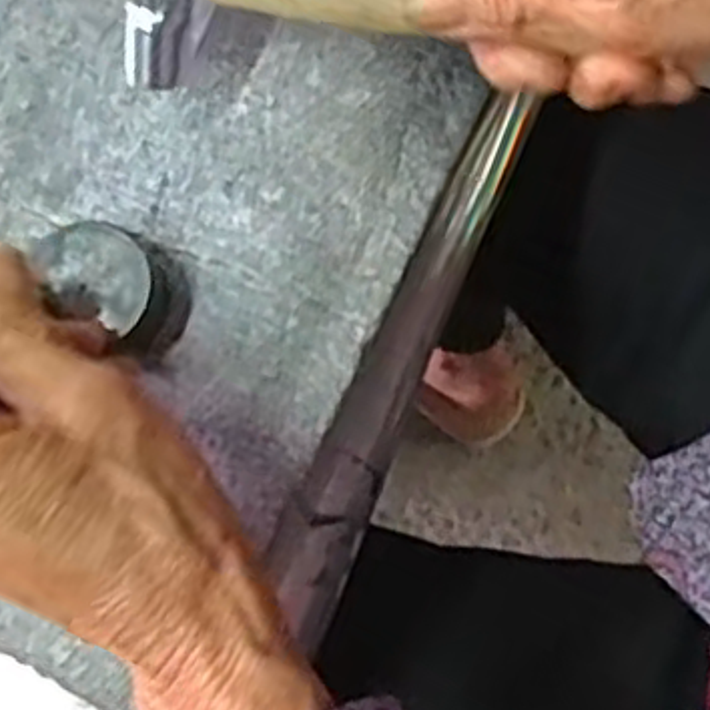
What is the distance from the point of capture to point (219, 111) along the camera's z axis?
35.1 centimetres

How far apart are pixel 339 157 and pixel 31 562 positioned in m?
0.15

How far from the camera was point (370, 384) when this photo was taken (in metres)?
0.40

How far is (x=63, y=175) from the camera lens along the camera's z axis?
35.1cm

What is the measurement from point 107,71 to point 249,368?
0.11m

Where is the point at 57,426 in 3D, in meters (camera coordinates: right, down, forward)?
(-0.067, 0.016, 0.260)

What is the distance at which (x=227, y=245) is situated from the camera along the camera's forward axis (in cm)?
34.2

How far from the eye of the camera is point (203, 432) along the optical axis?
0.33m

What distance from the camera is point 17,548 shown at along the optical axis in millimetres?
252

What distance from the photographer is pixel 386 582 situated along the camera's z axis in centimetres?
51.2

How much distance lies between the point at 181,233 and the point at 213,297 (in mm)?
23

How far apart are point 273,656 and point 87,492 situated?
0.181ft

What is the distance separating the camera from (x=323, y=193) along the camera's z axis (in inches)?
13.50

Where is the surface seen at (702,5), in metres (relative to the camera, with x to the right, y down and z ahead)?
(0.080, -0.080, 0.256)

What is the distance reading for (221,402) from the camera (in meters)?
0.33

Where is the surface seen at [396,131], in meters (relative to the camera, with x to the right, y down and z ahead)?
(0.013, -0.068, 0.345)

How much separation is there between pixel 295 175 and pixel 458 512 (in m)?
0.62
